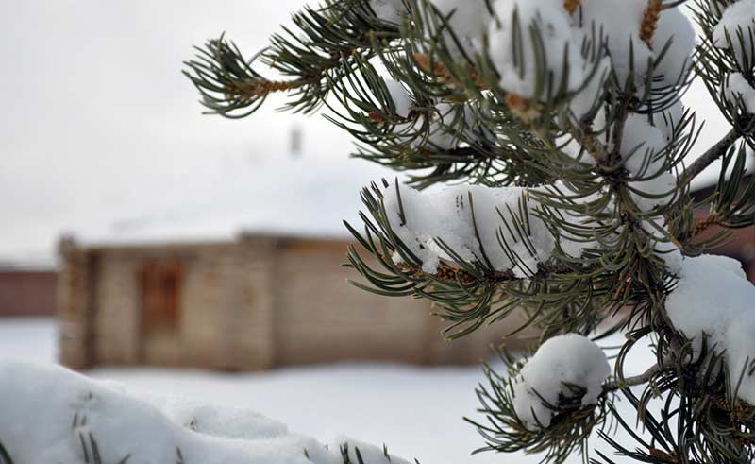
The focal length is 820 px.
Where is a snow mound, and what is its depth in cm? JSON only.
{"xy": [559, 377], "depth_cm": 54.9}
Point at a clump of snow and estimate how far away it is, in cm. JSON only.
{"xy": [461, 226], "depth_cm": 47.5}
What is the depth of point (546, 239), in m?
0.486
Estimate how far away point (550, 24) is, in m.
0.361
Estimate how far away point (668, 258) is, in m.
0.494
